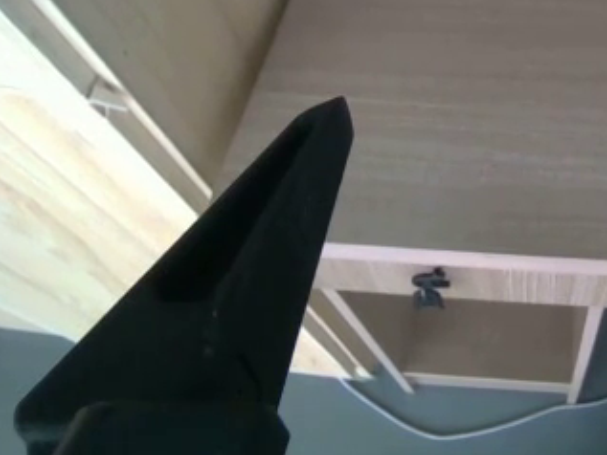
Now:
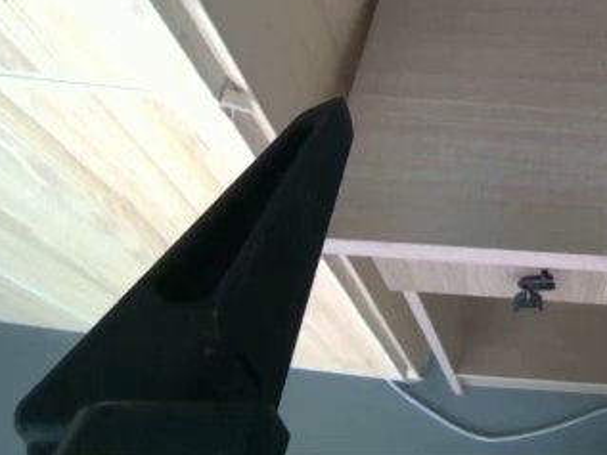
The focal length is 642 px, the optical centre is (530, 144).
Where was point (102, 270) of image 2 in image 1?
[28, 269]
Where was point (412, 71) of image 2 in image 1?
[316, 69]
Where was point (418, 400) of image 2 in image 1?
[369, 398]
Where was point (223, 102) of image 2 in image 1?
[92, 99]
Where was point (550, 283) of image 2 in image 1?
[443, 281]
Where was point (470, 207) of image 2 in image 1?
[359, 204]
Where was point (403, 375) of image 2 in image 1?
[350, 373]
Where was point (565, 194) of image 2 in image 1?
[456, 190]
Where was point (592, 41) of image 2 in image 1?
[499, 38]
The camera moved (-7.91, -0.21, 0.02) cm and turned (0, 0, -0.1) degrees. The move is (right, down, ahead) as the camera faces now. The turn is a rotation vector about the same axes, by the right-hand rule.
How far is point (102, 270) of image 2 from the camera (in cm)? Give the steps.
In image 1: (28, 269)
Lens distortion: small
Corrected for the turn = (28, 269) rotated by (0, 0, 0.1) degrees = (28, 268)
Shift in x = 28 - 102 = -74 px
Pixels from centre = 28 - 530 = -502 px
Depth = (focal length * move right - pixels from centre * move ahead) / shift = (642 * (-7.91) - (-502) * 0.02) / (-74) = (-5078.22 - (-10.04)) / (-74) = -5068.18 / (-74) = 68.5 cm
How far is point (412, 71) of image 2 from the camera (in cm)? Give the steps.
In image 1: (316, 69)
Lens distortion: small
Corrected for the turn = (316, 69) rotated by (0, 0, 0.1) degrees = (316, 69)
Shift in x = 316 - 412 = -96 px
Pixels from centre = 316 - 530 = -214 px
Depth = (focal length * move right - pixels from centre * move ahead) / shift = (642 * (-7.91) - (-214) * 0.02) / (-96) = (-5078.22 - (-4.28)) / (-96) = -5073.94 / (-96) = 52.9 cm
